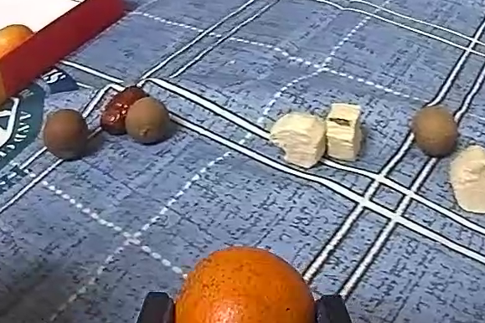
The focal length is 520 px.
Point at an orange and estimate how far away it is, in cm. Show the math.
Location: (245, 318)
Edge pixels: (175, 321), (314, 321)
Span in pixels = 314 - 175 = 139 px
Actual span ~ 3.0 cm
Distance from the camera = focal length * actual span / span in pixels = 520 * 3.0 / 139 = 11.2 cm
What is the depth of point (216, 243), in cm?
21.2
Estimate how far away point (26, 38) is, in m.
0.299
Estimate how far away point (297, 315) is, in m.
0.106
